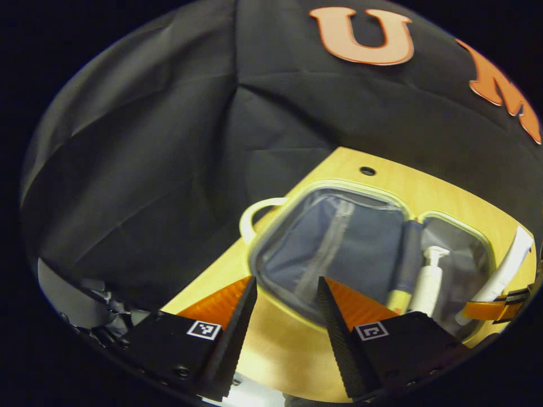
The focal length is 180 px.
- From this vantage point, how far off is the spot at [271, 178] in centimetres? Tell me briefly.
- 79.8 cm or so.
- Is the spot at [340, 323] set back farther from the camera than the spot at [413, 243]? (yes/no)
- No.
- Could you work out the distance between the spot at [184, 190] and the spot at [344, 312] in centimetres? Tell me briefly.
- Roughly 68.3 cm in a straight line.
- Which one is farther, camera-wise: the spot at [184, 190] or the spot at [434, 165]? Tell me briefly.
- Looks like the spot at [184, 190].
